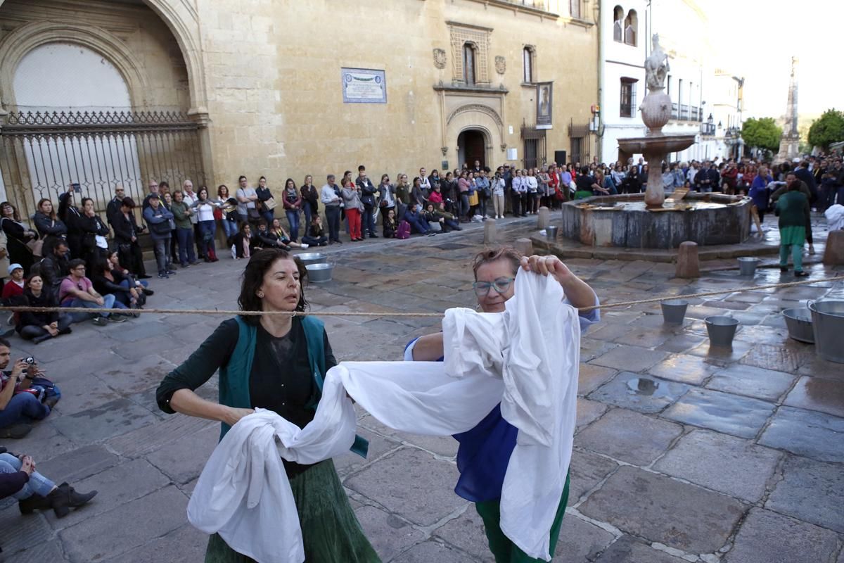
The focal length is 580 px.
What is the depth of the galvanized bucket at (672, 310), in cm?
664.5
